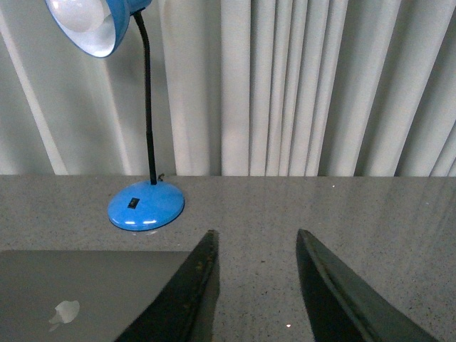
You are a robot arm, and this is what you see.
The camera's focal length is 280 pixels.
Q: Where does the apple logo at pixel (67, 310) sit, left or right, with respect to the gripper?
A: The answer is left.
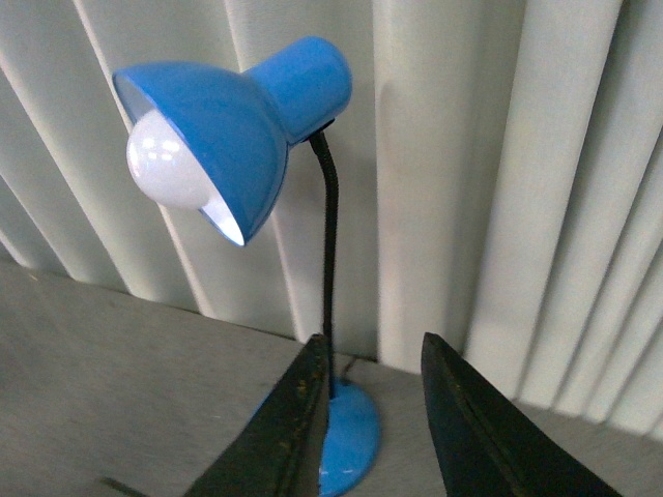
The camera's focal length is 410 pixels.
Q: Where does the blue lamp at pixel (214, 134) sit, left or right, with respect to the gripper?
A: The answer is left.
